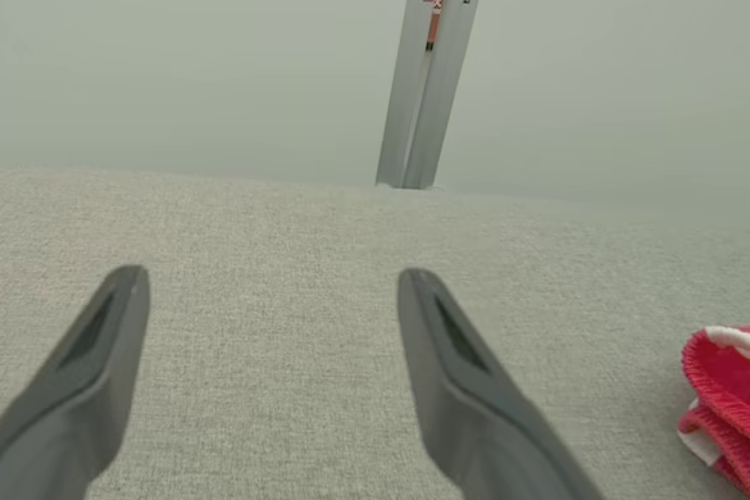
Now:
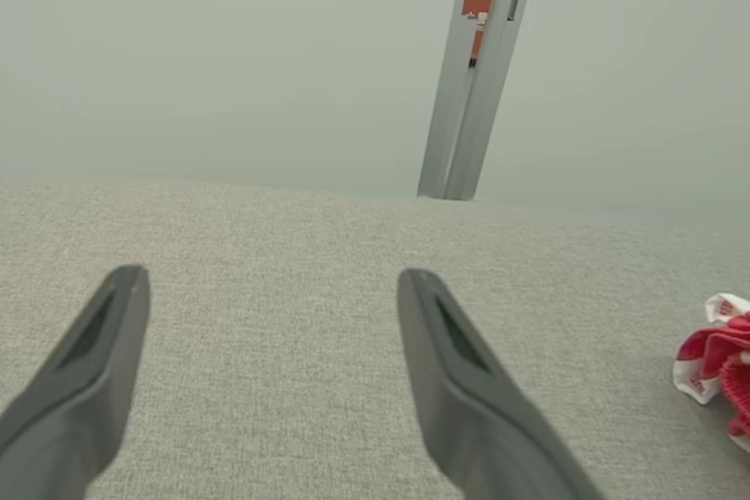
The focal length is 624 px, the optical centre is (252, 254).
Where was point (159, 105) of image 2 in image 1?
[107, 92]
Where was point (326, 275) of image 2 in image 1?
[261, 271]
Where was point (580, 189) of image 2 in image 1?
[538, 175]
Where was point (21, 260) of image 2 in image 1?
out of view
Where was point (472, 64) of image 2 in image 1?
[429, 48]
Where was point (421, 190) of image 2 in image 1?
[379, 176]
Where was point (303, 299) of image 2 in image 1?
[234, 298]
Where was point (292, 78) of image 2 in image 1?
[245, 64]
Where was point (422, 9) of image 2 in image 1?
out of view
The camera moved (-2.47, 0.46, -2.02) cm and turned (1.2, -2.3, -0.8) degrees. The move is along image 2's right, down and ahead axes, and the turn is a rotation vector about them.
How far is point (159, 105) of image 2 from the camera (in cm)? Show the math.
Same point in image 1: (107, 92)
Lens distortion: small
Corrected for the turn = (107, 92) rotated by (-1.2, 2.3, 0.8) degrees = (136, 105)
Shift in x = 136 - 159 = -23 px
Pixels from centre = 136 - 252 = -116 px
Depth = (focal length · move right - pixels from centre · move ahead) / shift = (624 · (-2.47) - (-116) · (-2.02)) / (-23) = (-1541.28 - 234.32) / (-23) = -1775.6 / (-23) = 77.2 cm
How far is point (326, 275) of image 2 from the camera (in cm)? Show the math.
Same point in image 1: (261, 271)
Lens distortion: small
Corrected for the turn = (261, 271) rotated by (-1.2, 2.3, 0.8) degrees = (286, 284)
Shift in x = 286 - 326 = -40 px
Pixels from centre = 286 - 252 = 34 px
Depth = (focal length · move right - pixels from centre · move ahead) / shift = (624 · (-2.47) - 34 · (-2.02)) / (-40) = (-1541.28 - (-68.68)) / (-40) = -1472.6 / (-40) = 36.8 cm
